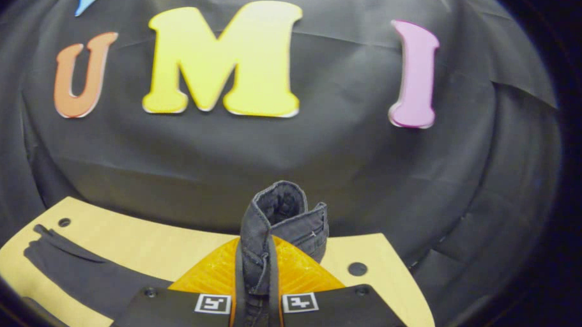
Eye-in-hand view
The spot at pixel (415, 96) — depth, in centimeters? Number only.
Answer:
41.1
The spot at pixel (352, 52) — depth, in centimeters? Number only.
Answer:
37.0
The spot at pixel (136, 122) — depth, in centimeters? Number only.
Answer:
37.8
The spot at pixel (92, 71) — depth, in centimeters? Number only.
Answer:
30.2
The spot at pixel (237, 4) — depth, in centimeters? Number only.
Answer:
31.0
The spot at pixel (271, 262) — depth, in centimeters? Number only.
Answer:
10.5
